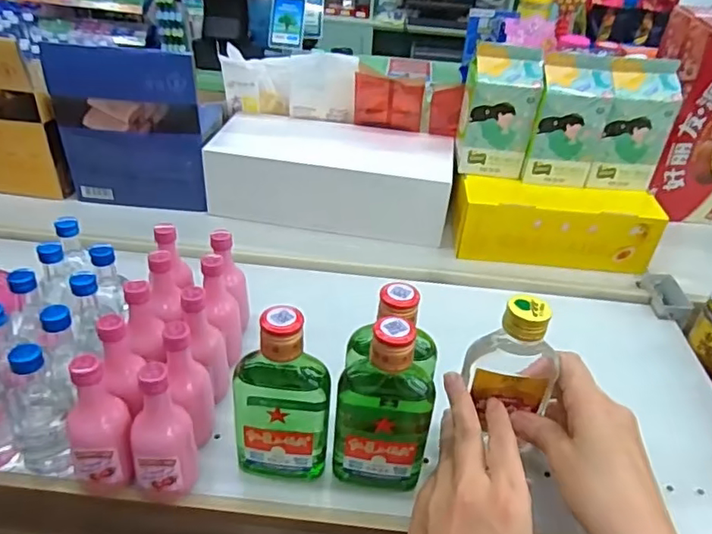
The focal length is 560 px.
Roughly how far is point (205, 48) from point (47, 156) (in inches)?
72.37

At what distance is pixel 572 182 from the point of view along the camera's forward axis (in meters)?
0.643

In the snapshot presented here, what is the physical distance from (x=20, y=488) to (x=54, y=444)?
0.129 feet

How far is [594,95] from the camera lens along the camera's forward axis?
1.928 feet

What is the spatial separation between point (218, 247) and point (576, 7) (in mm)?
2292

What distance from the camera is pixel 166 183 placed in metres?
0.676

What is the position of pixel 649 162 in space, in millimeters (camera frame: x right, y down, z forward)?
(327, -116, 628)

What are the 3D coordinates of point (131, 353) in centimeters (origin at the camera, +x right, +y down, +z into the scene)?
(-15.6, 6.0, 39.1)

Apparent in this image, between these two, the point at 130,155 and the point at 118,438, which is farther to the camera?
the point at 130,155

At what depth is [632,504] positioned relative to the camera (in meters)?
0.318

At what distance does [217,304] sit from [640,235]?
45.3cm

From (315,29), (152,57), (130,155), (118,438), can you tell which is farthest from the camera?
(315,29)

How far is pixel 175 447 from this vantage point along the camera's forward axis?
1.180ft

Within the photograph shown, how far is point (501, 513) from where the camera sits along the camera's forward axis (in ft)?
1.007

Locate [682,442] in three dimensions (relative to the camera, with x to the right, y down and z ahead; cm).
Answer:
(26.1, 14.1, 45.1)

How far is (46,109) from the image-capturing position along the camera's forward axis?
64.1 cm

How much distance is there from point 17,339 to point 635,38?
241.6 centimetres

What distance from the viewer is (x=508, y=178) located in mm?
648

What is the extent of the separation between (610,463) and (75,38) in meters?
2.306

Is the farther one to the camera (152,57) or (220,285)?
(152,57)

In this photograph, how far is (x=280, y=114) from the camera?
0.744 meters

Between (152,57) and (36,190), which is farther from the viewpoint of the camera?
(36,190)

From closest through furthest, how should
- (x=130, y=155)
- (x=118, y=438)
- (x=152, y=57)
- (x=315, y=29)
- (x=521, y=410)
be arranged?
(x=118, y=438)
(x=521, y=410)
(x=152, y=57)
(x=130, y=155)
(x=315, y=29)
